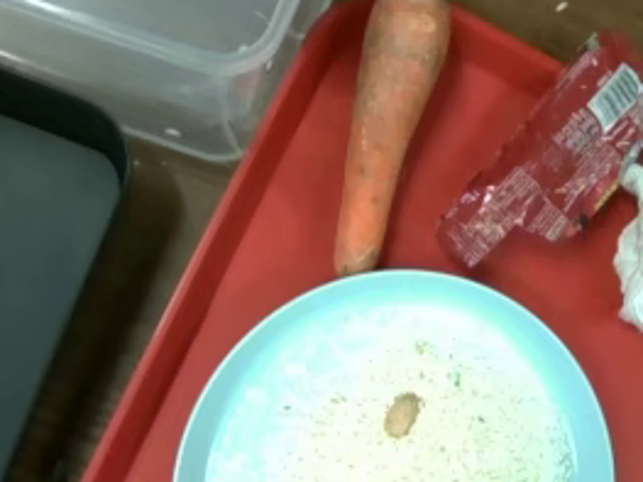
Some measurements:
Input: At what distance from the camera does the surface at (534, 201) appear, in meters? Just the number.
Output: 0.341
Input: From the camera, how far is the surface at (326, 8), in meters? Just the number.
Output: 0.368
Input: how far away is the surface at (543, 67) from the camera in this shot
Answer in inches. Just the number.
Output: 14.2
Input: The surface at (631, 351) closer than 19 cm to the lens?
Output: no
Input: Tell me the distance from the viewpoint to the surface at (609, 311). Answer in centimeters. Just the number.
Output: 36.2
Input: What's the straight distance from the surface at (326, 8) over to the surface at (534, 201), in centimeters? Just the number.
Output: 12.9
